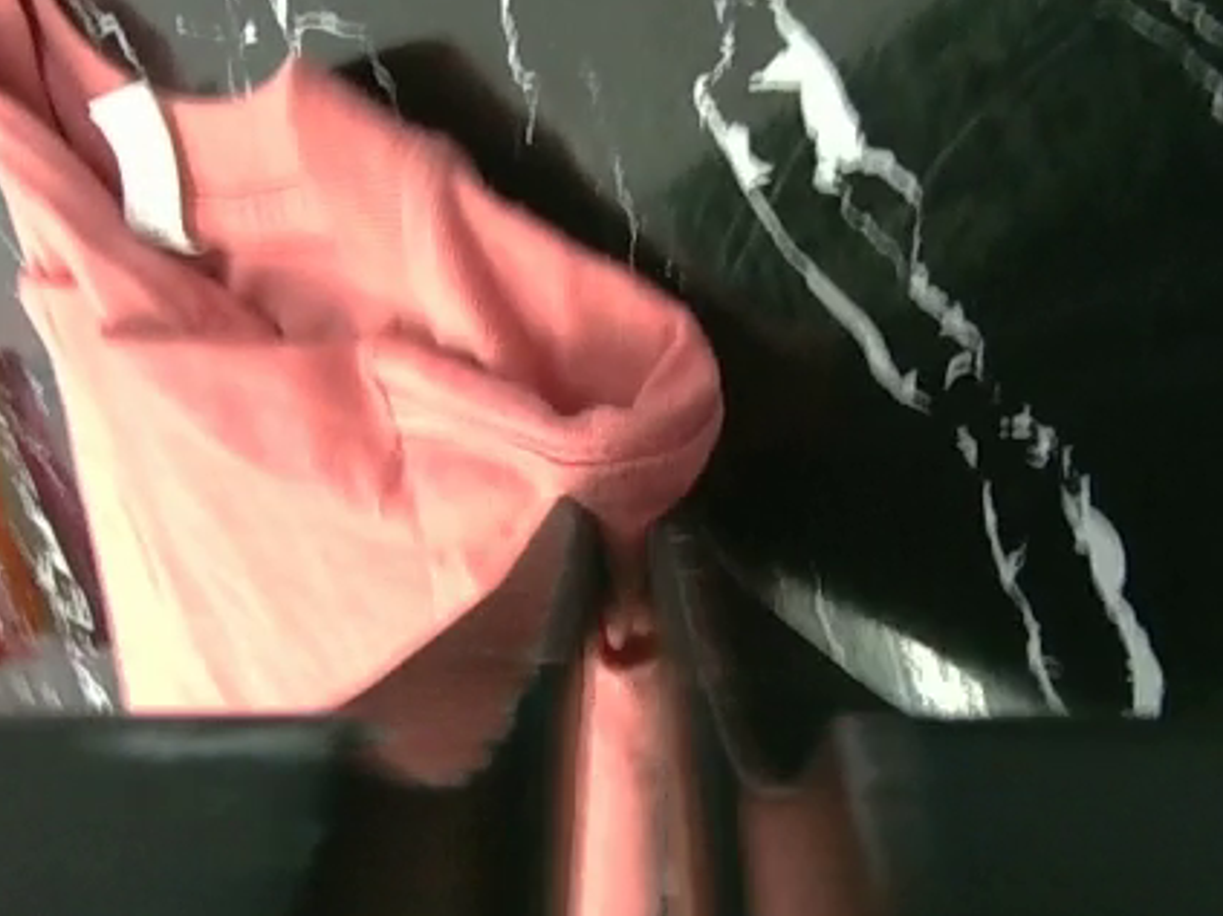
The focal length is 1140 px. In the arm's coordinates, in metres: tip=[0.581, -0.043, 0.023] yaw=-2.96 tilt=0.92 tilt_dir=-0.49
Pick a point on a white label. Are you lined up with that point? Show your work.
White label: pixel (131, 114)
Where the gripper would land if lowered vertically: (619, 517)
Offset right in the image ≈ -0.143 m
Offset up in the image ≈ 0.040 m
Image right, in the arm's axes = (cos(yaw), sin(yaw)) = (cos(-2.96), sin(-2.96)) = (-0.984, -0.181)
Image up, in the arm's axes = (-sin(yaw), cos(yaw)) = (0.181, -0.984)
Move = offset right * image right + offset up * image up = -0.143 * (-0.984, -0.181) + 0.040 * (0.181, -0.984) = (0.148, -0.013) m
New position = tip + move = (0.581, -0.043) + (0.148, -0.013) = (0.729, -0.056) m
Length of the move = sqrt(0.148^2 + (-0.013)^2) = 0.149 m
Lined up (within 0.02 m)? 0.149 >= 0.02, so no
